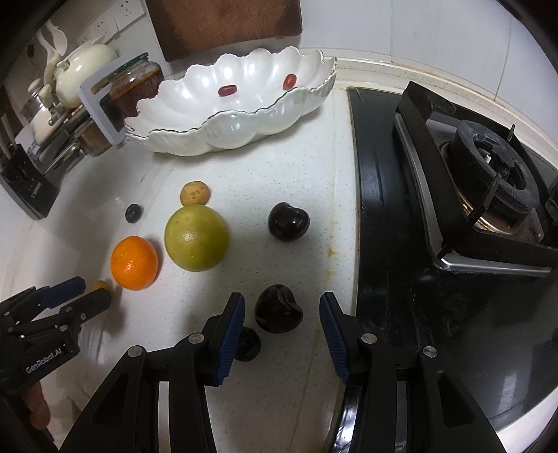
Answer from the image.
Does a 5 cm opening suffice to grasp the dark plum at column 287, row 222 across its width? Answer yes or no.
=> yes
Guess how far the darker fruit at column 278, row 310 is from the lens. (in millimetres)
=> Roughly 116 mm from the viewpoint.
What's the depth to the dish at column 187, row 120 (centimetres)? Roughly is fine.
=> It's 27 cm away.
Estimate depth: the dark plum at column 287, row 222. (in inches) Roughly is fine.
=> It's about 6 in away.
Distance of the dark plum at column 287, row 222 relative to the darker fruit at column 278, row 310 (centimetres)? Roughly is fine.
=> I'd say 6 cm.
